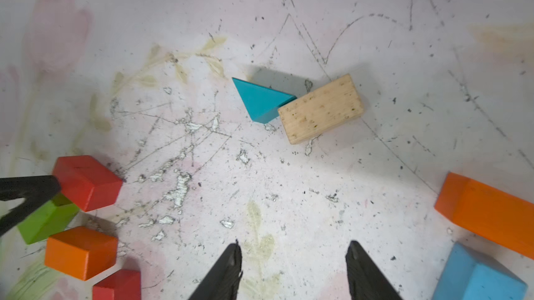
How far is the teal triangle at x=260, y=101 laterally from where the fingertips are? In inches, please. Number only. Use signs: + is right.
-1
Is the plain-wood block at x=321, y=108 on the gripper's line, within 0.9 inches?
no
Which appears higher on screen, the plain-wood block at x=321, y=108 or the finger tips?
the plain-wood block at x=321, y=108
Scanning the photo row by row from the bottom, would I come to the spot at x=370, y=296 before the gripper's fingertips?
yes
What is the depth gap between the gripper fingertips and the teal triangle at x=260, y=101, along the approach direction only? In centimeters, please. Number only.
10
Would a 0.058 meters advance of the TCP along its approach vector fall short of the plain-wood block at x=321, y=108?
yes
